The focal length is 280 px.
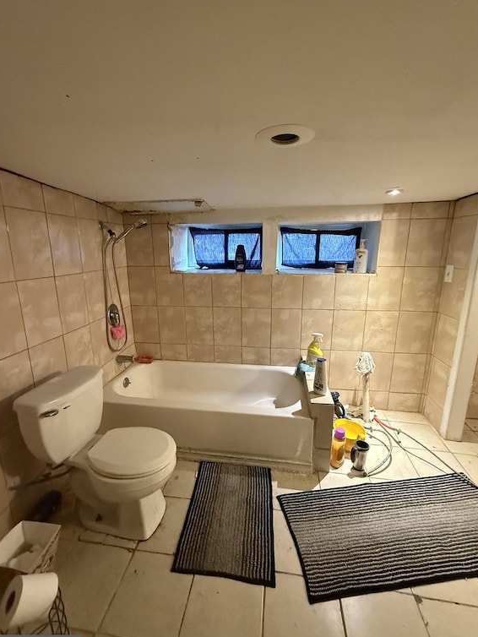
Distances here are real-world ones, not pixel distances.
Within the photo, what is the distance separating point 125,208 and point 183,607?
2269 mm

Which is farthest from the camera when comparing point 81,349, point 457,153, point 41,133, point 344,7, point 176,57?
point 81,349

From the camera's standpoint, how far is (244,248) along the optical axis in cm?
235

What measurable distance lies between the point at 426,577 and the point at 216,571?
0.89 meters

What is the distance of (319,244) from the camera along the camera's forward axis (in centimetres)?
248

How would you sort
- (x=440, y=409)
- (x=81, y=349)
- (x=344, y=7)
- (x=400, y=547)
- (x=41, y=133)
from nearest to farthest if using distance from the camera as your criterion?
1. (x=344, y=7)
2. (x=41, y=133)
3. (x=400, y=547)
4. (x=81, y=349)
5. (x=440, y=409)

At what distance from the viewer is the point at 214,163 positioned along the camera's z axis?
113 cm

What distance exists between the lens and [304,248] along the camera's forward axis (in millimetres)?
2515

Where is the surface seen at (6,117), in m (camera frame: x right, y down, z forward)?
(-0.64, -0.56, 0.74)

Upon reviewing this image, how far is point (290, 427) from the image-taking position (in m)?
1.74

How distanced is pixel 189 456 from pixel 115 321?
113cm

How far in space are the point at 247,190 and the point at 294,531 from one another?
181 centimetres

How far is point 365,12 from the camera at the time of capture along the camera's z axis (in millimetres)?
440

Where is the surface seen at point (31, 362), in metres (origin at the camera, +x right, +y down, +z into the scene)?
(-1.04, 0.22, 1.37)

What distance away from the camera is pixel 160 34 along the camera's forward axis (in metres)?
0.48

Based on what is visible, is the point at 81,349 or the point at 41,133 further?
the point at 81,349

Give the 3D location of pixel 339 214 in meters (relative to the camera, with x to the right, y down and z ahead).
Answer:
(0.74, -0.77, 2.06)

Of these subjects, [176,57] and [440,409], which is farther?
[440,409]

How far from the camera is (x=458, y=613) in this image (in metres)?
1.11

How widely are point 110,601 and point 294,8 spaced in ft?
6.09

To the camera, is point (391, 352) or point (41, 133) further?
point (391, 352)

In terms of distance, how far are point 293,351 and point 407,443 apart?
3.31ft

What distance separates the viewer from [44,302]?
1459 millimetres
